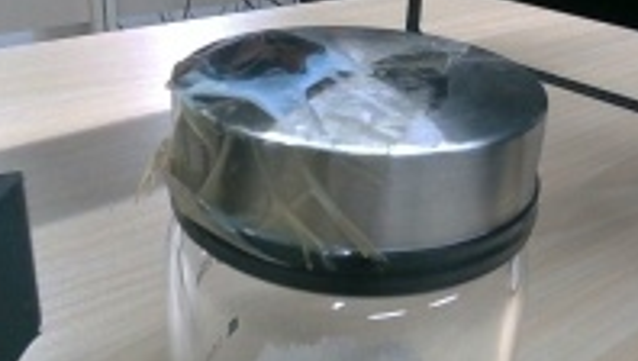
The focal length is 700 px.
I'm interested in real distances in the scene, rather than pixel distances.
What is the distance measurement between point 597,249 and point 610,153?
0.331 ft

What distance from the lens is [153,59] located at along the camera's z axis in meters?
0.464

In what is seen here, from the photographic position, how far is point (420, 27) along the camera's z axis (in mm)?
567

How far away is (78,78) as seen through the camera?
424 millimetres

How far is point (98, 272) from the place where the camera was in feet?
0.803

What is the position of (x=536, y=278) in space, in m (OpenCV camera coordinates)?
(0.077, 0.035, 0.253)

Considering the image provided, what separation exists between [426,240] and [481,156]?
0.046 feet

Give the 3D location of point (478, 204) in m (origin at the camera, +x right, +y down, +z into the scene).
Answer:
(0.023, 0.003, 0.100)

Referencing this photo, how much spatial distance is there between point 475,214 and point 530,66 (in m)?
0.409

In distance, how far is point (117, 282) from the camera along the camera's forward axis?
0.240m

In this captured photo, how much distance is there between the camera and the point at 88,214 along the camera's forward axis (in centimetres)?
28.0

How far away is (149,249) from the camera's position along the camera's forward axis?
0.849 ft

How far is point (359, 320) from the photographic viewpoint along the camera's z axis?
0.106 m

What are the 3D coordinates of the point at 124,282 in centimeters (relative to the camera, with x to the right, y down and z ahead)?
(-6.7, 3.5, 24.1)

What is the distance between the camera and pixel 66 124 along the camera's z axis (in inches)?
14.12
